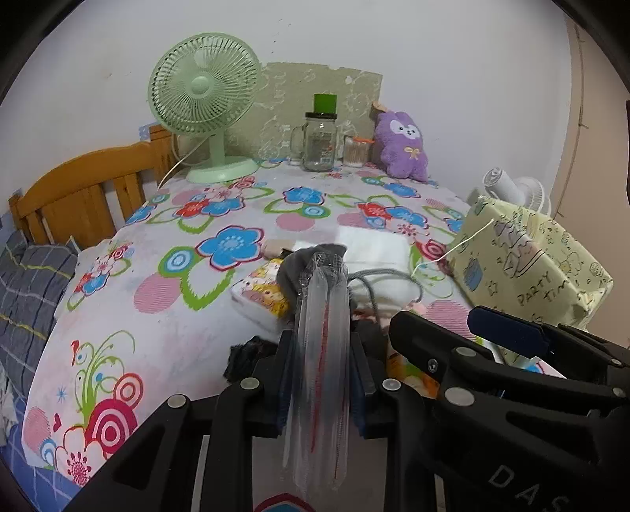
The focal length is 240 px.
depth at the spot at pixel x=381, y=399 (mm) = 70
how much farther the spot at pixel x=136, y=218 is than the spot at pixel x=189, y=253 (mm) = 70
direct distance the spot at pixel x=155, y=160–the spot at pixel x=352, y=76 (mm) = 580
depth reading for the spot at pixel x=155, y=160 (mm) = 495
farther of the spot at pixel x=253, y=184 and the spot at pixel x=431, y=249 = spot at pixel x=253, y=184
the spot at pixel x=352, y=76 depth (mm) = 487
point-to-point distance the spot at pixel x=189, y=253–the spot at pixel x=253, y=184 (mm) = 238
